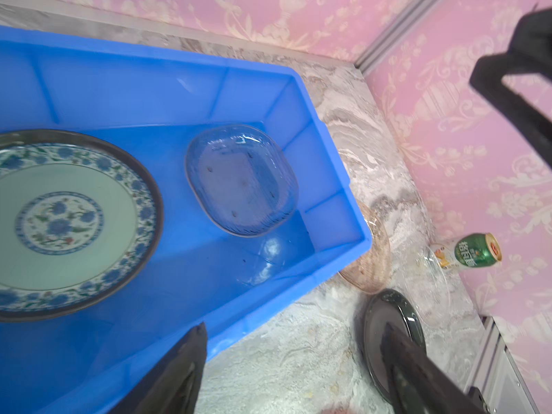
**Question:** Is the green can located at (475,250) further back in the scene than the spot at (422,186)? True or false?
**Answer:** False.

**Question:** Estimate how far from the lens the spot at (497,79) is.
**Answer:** Approx. 11.2 centimetres.

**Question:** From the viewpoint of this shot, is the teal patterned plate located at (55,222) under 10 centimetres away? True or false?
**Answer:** False.

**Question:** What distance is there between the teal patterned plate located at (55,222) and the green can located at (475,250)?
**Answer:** Approx. 61.5 centimetres.

